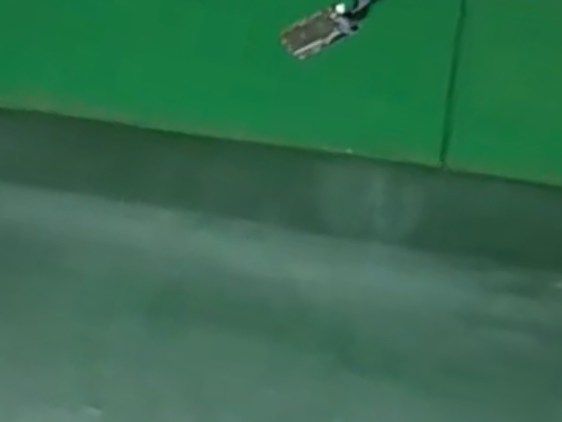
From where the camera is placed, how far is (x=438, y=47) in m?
0.440

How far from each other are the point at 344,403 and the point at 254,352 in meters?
0.040

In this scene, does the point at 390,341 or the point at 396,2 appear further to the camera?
the point at 396,2

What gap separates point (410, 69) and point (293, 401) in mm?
179

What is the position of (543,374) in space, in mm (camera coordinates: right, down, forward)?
(99, 62, 342)

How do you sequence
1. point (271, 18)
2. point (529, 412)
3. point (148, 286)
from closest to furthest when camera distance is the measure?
point (529, 412) → point (148, 286) → point (271, 18)

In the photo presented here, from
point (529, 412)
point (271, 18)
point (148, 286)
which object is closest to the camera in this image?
point (529, 412)

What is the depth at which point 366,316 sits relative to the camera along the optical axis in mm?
355

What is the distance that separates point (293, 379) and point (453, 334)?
6.4 cm

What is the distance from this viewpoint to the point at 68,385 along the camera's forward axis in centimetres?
35.2

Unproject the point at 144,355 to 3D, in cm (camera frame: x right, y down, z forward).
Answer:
(-5.5, 5.7, 35.7)

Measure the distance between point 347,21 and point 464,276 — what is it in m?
0.156

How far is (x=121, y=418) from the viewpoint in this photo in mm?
344

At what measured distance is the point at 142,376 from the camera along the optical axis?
35.3cm

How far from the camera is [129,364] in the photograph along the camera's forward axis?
1.165ft

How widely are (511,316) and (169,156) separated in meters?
0.160

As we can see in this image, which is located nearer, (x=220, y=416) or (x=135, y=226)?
(x=220, y=416)

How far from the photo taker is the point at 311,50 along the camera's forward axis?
0.444m

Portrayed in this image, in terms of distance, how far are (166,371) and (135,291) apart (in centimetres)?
3.8

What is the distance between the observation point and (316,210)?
38.0 centimetres

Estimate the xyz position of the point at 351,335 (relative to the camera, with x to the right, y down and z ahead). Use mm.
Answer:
(28, 49, 352)

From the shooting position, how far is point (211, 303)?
36.3 centimetres

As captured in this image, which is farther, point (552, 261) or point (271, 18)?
point (271, 18)
